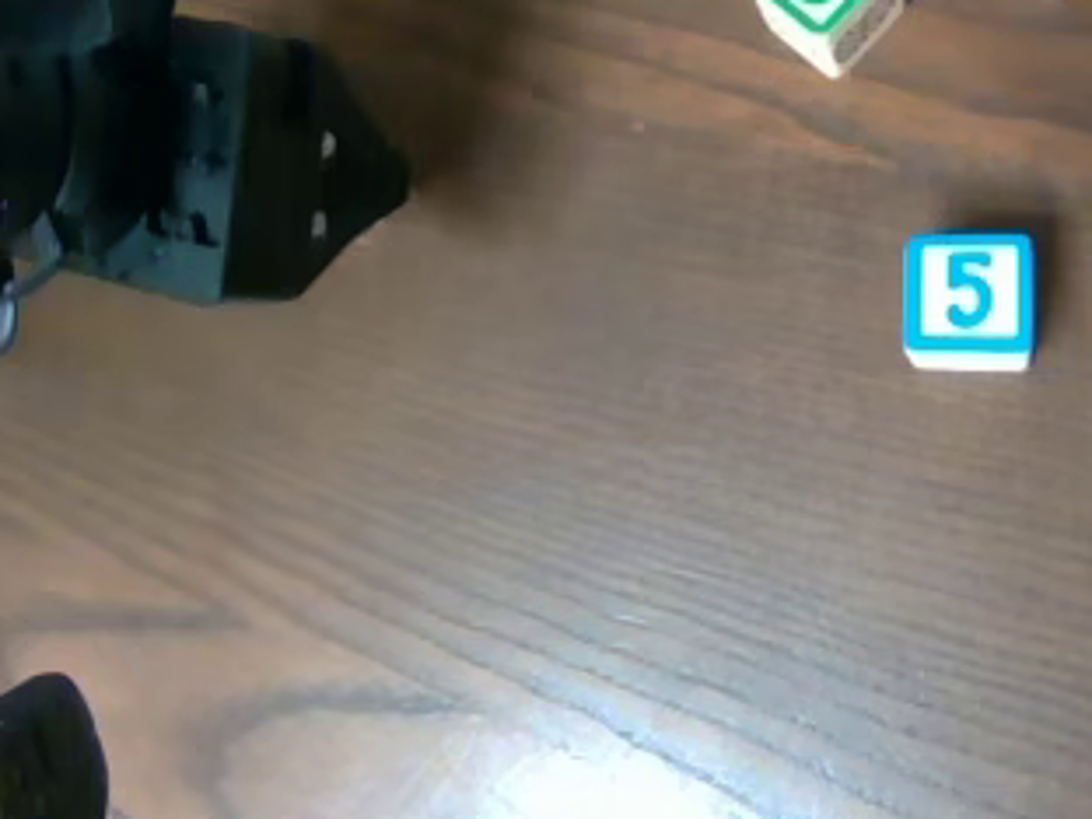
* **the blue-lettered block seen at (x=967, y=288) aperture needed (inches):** 1.2
